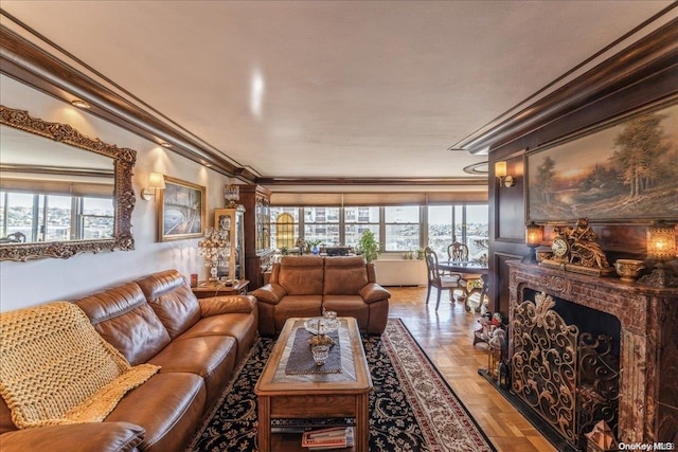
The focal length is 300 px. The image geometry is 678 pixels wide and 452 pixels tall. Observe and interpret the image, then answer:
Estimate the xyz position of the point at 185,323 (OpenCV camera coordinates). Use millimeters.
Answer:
(-1471, 936, 2838)

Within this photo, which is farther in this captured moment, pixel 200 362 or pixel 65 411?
pixel 200 362

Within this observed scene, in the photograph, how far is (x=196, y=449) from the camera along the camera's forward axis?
1890mm

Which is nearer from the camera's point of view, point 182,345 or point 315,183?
point 182,345

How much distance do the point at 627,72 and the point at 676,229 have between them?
93 centimetres

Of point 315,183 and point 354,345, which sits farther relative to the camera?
point 315,183

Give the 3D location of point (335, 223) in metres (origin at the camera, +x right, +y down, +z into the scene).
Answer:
(-0.09, -0.05, 7.12)

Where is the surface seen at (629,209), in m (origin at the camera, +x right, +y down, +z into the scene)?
(1.77, -0.10, 1.80)

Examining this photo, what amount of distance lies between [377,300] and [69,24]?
348 cm

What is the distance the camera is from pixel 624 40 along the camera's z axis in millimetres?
1556

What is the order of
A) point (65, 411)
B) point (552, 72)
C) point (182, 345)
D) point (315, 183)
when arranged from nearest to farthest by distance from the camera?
point (65, 411)
point (552, 72)
point (182, 345)
point (315, 183)

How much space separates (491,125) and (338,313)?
8.75 ft

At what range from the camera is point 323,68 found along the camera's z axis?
1.85 metres

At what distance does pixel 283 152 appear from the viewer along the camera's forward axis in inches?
161

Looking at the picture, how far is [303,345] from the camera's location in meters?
2.35

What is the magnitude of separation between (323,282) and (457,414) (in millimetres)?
2385

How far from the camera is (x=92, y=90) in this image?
6.73 ft

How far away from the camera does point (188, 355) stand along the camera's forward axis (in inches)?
87.1

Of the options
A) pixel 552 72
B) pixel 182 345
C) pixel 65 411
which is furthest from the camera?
pixel 182 345

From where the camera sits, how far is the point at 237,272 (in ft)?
15.6

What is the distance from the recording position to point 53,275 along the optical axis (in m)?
2.00

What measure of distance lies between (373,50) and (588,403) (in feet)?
8.24

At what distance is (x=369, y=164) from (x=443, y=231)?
3.18 m
